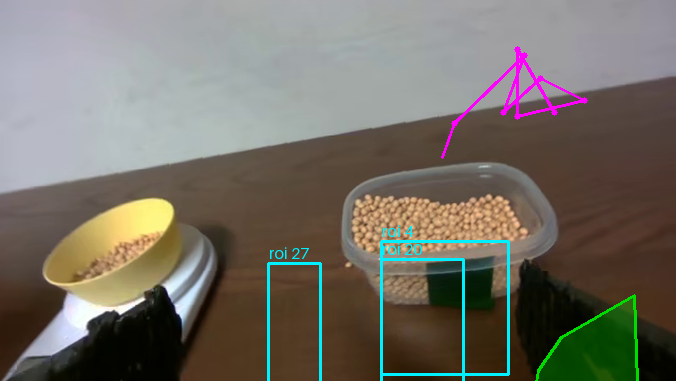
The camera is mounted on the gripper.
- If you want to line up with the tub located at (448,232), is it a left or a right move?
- Right!
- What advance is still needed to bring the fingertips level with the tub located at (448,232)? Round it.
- 18 cm.
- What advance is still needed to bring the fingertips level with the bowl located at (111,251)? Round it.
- I'd say 23 cm.
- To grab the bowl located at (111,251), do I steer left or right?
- I'm going with left.
